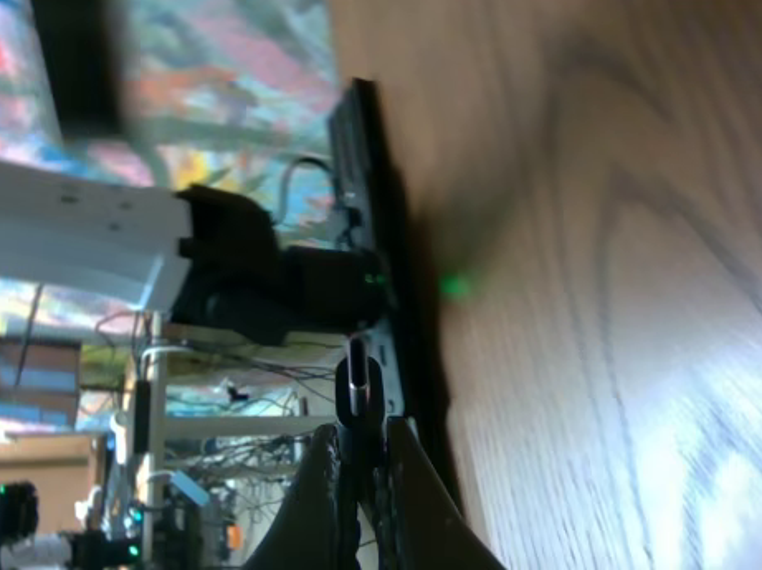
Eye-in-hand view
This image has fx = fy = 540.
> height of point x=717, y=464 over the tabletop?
0.0 inches.
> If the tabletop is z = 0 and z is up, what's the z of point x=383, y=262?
0.9 inches.
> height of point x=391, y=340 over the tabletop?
0.9 inches.
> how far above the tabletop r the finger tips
6.9 inches.
